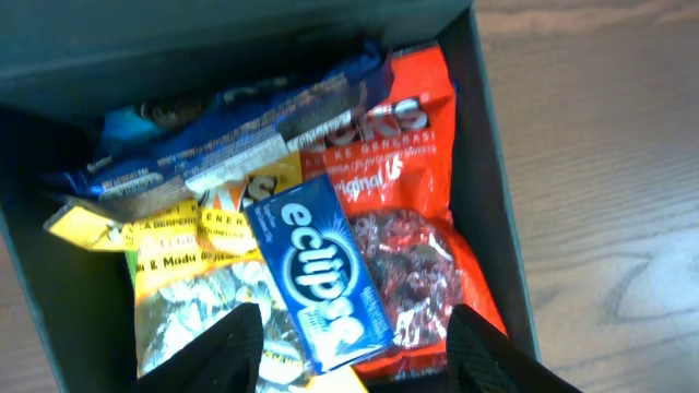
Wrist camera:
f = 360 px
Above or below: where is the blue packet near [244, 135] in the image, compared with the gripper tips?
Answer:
above
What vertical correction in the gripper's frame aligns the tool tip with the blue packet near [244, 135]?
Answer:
33 mm up
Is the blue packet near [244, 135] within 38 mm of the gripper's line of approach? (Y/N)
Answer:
N
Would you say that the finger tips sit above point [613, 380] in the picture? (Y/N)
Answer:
Y
